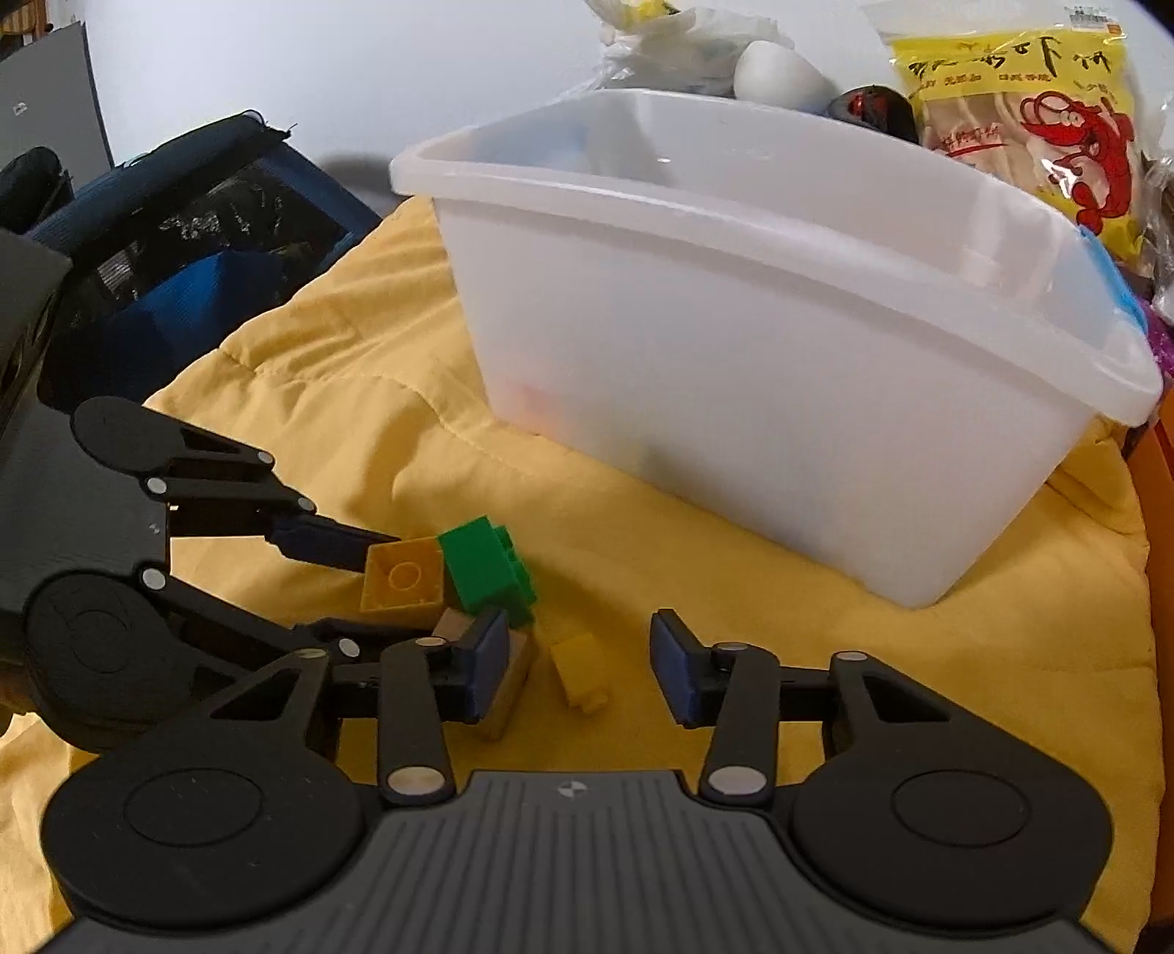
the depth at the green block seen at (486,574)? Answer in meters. 0.176 m
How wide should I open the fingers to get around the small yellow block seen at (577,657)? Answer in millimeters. 14 mm
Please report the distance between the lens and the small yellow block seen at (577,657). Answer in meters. 0.171 m
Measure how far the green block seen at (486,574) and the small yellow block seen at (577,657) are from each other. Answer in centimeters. 4.0 cm
